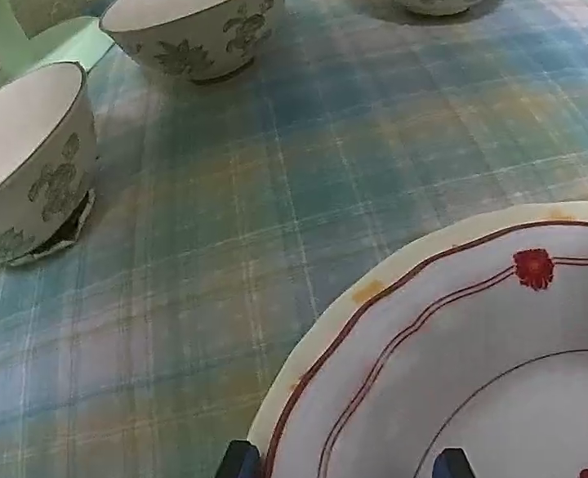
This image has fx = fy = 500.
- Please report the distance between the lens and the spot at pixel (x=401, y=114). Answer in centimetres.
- It's roughly 26.0 centimetres from the lens.
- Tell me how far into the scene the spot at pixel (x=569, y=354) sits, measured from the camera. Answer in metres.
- That's 0.127 metres.
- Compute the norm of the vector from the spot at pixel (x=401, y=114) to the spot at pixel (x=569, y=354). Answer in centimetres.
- About 16.8 centimetres.
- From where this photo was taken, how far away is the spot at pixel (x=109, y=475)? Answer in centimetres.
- Approximately 17.0 centimetres.
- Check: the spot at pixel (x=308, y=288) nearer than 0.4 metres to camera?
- Yes.
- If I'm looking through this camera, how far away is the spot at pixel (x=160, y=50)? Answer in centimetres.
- It's 26.9 centimetres away.
